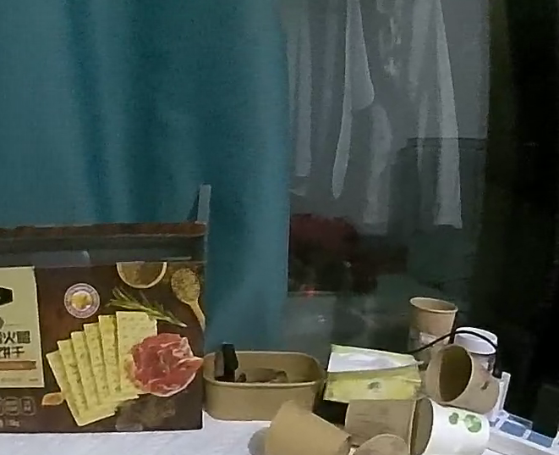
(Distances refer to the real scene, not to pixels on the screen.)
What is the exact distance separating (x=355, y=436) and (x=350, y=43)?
112.0 cm

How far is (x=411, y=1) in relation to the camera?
58.13 inches

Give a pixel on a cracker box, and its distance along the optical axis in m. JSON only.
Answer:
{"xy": [77, 344], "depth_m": 0.561}

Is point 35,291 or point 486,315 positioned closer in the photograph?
point 35,291

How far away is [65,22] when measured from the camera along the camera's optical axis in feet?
2.019

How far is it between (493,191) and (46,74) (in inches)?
43.25

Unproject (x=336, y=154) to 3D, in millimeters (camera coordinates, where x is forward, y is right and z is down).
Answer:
(1356, 151, -194)

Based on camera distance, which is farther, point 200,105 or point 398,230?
point 398,230

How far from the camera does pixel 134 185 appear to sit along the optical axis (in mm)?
707

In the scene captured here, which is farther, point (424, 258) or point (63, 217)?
point (424, 258)

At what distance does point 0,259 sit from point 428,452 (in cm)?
54.7

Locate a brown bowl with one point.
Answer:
(262, 383)

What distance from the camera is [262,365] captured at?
2.411ft

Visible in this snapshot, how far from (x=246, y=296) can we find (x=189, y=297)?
134mm

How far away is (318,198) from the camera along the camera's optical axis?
1331 mm

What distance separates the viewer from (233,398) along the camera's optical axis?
2.099 feet

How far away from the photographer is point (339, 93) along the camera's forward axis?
136.8 centimetres

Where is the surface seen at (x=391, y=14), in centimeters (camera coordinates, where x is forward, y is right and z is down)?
(144.3, 35.5, -64.5)

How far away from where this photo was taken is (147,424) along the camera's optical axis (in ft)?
1.948
